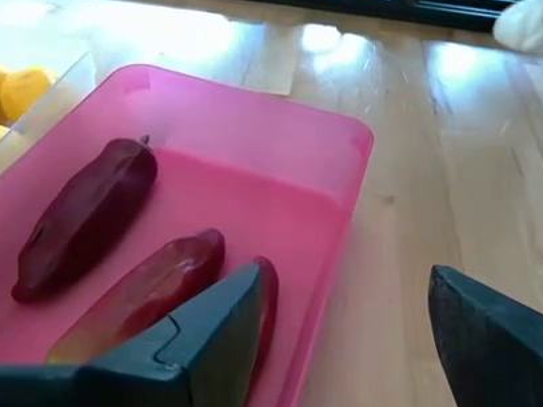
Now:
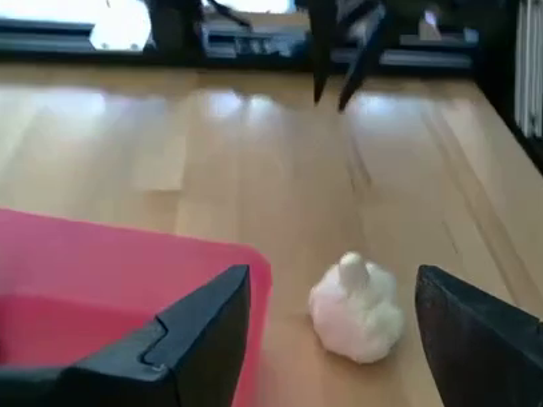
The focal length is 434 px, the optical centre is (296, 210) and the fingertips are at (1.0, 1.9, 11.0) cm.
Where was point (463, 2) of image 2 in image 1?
out of view
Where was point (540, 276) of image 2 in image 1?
out of view
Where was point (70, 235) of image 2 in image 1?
[221, 97]
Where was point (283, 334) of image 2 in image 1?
[371, 206]
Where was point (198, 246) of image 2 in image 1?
[313, 115]
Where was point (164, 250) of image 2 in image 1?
[286, 117]
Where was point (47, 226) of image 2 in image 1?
[206, 87]
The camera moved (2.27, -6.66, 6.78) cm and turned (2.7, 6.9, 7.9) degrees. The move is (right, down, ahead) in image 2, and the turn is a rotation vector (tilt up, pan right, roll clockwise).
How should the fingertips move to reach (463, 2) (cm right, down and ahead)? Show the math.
Match in image 1: out of view, so can't triangulate
Depth ≈ 26.3 cm
Right of the camera ≈ 10.3 cm
Down from the camera ≈ -12.7 cm
Offset = (right, down, depth) - fingertips = (10.3, -12.7, 26.3) - (1.0, 1.9, 11.0) = (9.3, -14.6, 15.3) cm
Between the fingers? no
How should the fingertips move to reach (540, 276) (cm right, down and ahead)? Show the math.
Match in image 1: out of view, so can't triangulate
Depth ≈ 31.2 cm
Right of the camera ≈ 17.8 cm
Down from the camera ≈ 4.9 cm
Offset = (right, down, depth) - fingertips = (17.8, 4.9, 31.2) - (1.0, 1.9, 11.0) = (16.8, 3.0, 20.2) cm
Between the fingers? no
